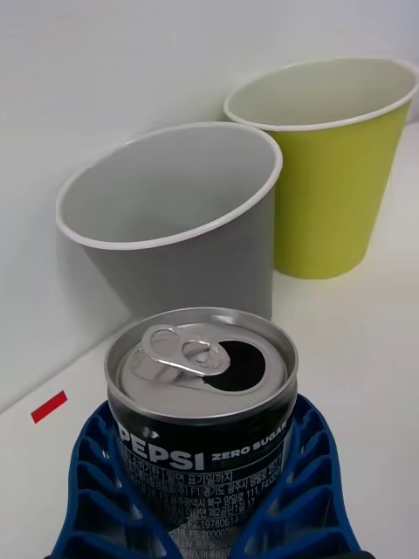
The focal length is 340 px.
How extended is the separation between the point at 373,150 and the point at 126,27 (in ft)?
0.884

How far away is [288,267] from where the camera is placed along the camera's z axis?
486 mm

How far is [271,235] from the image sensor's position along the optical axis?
1.033ft

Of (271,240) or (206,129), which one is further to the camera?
(206,129)

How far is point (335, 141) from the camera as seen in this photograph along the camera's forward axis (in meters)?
0.325

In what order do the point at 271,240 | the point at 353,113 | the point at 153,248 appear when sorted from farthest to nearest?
the point at 353,113
the point at 271,240
the point at 153,248

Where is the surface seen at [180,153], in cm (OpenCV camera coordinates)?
(-3.2, -14.5, 38.6)

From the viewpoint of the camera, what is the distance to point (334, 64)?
44.2cm

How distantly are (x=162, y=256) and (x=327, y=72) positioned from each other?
1.238 ft

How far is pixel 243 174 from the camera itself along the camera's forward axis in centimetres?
36.2

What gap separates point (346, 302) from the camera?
1.467ft

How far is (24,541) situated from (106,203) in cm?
34.2

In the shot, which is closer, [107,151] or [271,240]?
[271,240]

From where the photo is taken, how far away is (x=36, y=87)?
30.2cm

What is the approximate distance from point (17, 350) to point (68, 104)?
0.923ft

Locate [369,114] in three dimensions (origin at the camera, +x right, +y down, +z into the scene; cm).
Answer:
(14.8, -15.3, 31.2)

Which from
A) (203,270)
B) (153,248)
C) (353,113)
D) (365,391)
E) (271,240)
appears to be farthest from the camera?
(353,113)

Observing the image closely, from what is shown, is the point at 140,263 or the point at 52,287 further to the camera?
the point at 52,287

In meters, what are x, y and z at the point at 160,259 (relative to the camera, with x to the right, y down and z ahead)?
(-0.035, -0.016, 0.251)

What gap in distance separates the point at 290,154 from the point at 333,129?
0.046 meters

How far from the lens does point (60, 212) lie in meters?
0.302

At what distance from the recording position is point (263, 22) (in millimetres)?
408

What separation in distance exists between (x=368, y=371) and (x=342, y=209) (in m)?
0.185
